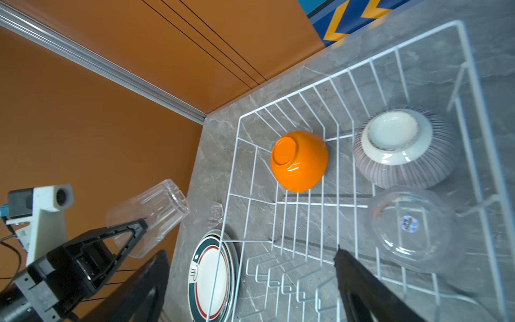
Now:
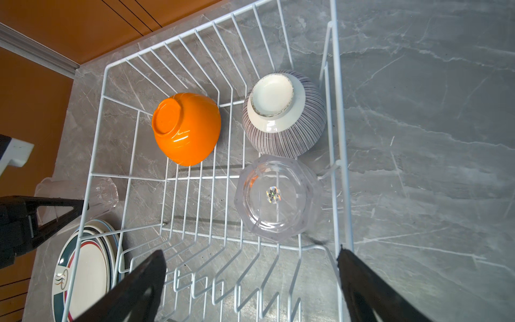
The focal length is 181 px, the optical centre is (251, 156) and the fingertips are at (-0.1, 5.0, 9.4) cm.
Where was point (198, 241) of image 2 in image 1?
[306, 263]
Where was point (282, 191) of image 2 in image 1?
[419, 221]
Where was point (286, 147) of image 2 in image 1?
[410, 179]
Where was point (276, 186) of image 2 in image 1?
[412, 215]
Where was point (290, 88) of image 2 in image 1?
[413, 123]
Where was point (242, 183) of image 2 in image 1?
[370, 209]
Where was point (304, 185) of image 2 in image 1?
[448, 217]
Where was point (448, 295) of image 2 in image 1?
out of view
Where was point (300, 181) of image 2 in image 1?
[443, 213]
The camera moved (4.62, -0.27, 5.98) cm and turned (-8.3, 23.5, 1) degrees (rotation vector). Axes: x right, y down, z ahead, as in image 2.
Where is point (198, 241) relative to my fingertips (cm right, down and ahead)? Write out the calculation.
In image 1: (306, 263)
Lens distortion: small
Without the rotation = (306, 263) rotated by (8.3, -23.5, -1) degrees = (230, 227)
Shift in x = 230 - 198 = 32 px
Pixels from centre = 230 - 251 = -21 px
Depth = (focal length * move right - pixels from centre * move ahead) / shift = (181 * 4.62 - (-21) * 5.98) / 32 = (836.22 - (-125.58)) / 32 = 961.8 / 32 = 30.1 cm
Right of the camera: about -8.9 cm
Down from the camera: about 13.3 cm
From the fingertips = (right, down, depth) - fingertips = (-8.9, 13.3, 30.1) - (-0.1, 5.0, 9.4) = (-8.8, 8.3, 20.7) cm
Between the fingers? no
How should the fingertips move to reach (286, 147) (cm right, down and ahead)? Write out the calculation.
In image 1: (410, 179)
Lens distortion: small
Without the rotation = (410, 179) rotated by (8.3, -23.5, -1) degrees = (309, 149)
Shift in x = 309 - 286 = 23 px
Pixels from centre = 309 - 251 = 58 px
Depth = (focal length * move right - pixels from centre * move ahead) / shift = (181 * 4.62 - 58 * 5.98) / 23 = (836.22 - 346.84) / 23 = 489.38 / 23 = 21.3 cm
Right of the camera: about 4.1 cm
Down from the camera: about -0.9 cm
From the fingertips = (right, down, depth) - fingertips = (4.1, -0.9, 21.3) - (-0.1, 5.0, 9.4) = (4.2, -5.9, 11.9) cm
Between the fingers? no
